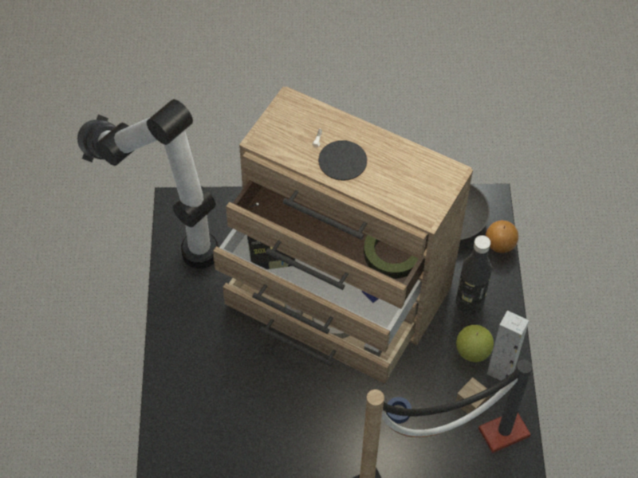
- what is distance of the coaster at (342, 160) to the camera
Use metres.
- ~2.36 m.
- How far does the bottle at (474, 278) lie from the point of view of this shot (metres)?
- ~2.55 m.
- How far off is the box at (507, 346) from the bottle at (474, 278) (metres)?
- ~0.16 m.
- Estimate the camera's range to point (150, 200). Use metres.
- ~3.87 m.
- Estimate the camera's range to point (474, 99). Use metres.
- ~4.09 m.
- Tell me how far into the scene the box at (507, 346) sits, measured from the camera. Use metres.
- ~2.47 m.
